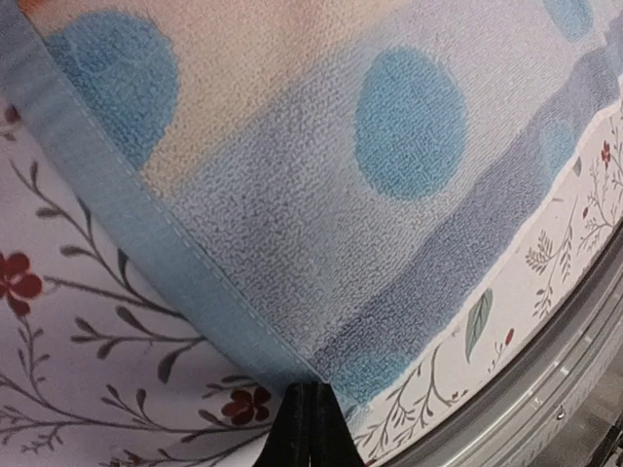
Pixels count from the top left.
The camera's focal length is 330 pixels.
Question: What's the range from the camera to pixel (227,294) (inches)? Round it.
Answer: about 3 in

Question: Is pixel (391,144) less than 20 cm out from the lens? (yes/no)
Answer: yes

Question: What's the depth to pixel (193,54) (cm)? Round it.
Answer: about 7 cm

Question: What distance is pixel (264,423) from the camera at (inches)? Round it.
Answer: about 4 in

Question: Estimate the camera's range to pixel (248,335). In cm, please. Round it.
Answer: about 8 cm

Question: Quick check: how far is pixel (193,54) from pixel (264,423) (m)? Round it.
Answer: about 0.11 m

